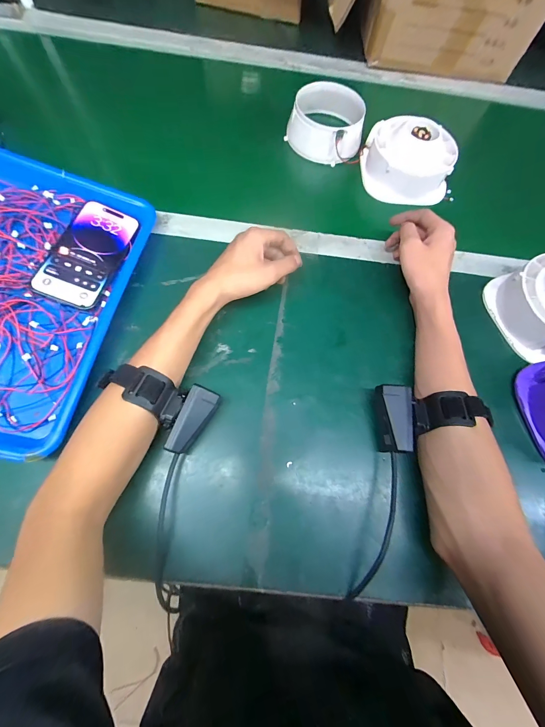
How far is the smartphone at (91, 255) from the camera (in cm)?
36.5
